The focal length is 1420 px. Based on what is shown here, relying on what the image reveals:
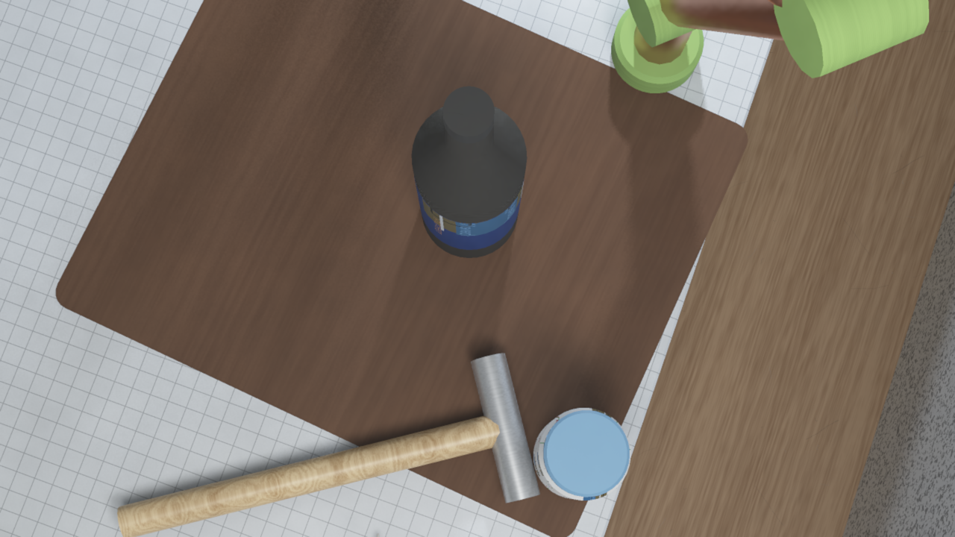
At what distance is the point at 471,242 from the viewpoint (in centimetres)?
103.6

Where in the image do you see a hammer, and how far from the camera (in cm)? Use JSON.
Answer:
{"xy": [362, 463], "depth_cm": 106.1}

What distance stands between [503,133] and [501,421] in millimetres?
260

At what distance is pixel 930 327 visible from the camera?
1.617m

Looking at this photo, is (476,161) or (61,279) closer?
(476,161)

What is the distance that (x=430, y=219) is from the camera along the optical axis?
40.04 inches

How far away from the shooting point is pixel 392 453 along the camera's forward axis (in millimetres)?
1062

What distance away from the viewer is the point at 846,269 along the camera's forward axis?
5.640 feet

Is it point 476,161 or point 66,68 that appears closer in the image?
point 476,161

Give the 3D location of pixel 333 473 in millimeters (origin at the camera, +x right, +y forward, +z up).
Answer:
(-107, 1060, -154)

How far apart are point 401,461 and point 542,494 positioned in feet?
0.368

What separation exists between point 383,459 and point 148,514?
0.588ft

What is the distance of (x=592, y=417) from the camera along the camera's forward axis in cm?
97.5

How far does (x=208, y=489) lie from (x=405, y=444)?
151 millimetres

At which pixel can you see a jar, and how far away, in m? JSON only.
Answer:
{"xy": [582, 454], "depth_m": 0.971}

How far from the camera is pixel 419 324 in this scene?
110.2cm

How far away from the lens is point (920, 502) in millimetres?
1430

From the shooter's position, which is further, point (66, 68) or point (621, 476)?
point (66, 68)

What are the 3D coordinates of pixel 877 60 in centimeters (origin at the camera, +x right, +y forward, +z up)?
(49.7, 175.8, 25.8)
